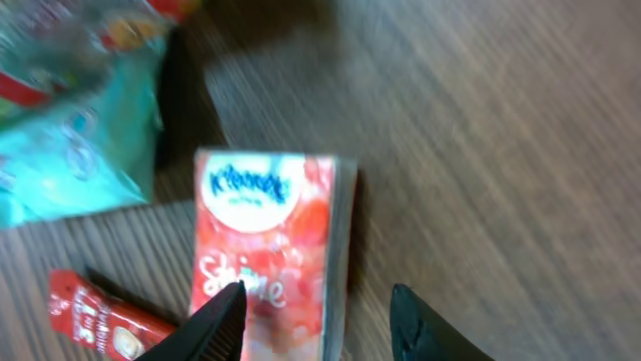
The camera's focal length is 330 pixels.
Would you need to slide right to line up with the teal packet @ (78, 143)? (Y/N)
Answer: N.
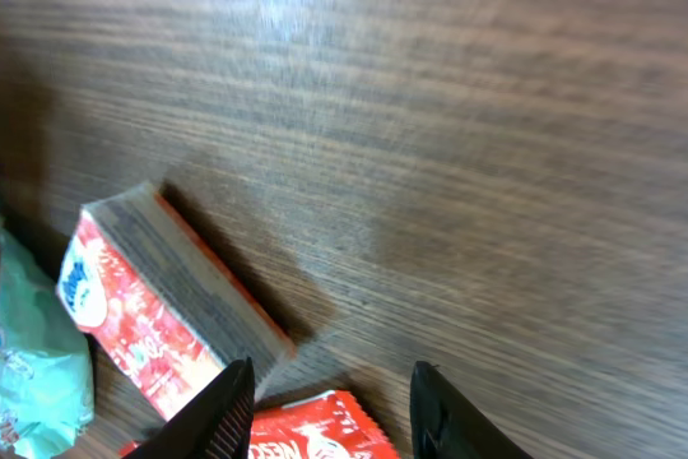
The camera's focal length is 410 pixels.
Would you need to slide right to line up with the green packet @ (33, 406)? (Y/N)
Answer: N.
